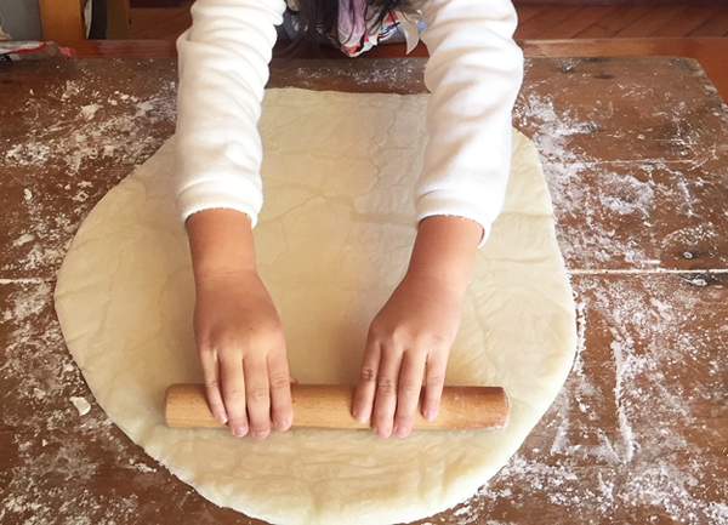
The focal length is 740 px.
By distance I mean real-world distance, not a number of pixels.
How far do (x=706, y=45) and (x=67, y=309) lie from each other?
3.22ft

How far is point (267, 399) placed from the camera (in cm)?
64

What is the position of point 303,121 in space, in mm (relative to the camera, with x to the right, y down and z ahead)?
(-77, -181, 956)

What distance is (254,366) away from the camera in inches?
25.2

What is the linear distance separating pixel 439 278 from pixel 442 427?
136mm

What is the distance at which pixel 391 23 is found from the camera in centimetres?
113

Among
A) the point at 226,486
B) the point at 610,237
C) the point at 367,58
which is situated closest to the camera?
the point at 226,486

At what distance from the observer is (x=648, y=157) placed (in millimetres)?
934

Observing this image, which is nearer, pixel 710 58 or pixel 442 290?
pixel 442 290

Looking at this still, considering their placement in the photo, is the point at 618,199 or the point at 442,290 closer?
the point at 442,290

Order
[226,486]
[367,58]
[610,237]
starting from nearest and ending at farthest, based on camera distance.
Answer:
1. [226,486]
2. [610,237]
3. [367,58]

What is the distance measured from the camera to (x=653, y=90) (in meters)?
1.03

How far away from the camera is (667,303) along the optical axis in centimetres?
78

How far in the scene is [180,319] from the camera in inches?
29.5

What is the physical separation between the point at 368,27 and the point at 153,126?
1.10 feet

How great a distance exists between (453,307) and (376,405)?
0.38 feet

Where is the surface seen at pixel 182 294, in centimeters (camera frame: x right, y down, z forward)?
(-19, 3, 77)

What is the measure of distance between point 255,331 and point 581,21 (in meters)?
1.63

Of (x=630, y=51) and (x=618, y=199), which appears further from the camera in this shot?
(x=630, y=51)

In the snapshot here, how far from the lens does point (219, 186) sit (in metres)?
0.71

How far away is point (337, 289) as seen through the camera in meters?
0.77

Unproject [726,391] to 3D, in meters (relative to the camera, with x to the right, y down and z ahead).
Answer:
(0.35, 0.12, 0.71)

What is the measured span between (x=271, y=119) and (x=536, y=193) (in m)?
0.35
